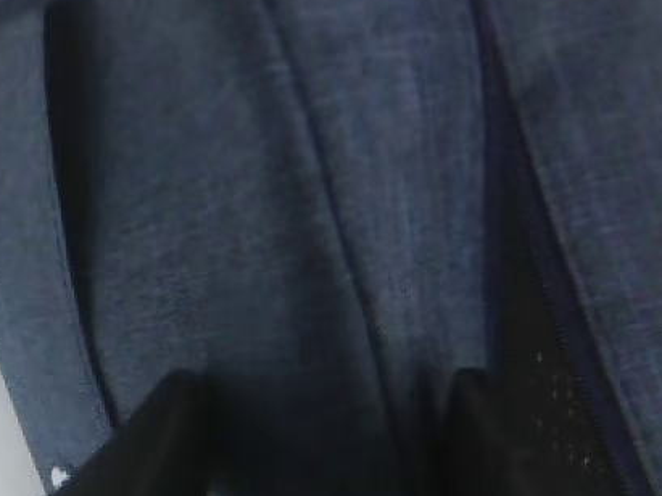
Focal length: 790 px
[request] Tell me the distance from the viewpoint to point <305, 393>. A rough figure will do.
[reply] 10 centimetres
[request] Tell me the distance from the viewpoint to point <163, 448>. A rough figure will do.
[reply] 9 centimetres
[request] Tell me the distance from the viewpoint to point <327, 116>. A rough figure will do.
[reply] 9 centimetres
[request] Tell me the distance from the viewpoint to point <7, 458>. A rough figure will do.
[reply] 23 centimetres
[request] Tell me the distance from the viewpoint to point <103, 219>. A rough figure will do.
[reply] 12 centimetres
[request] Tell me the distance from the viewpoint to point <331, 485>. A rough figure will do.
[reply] 10 centimetres
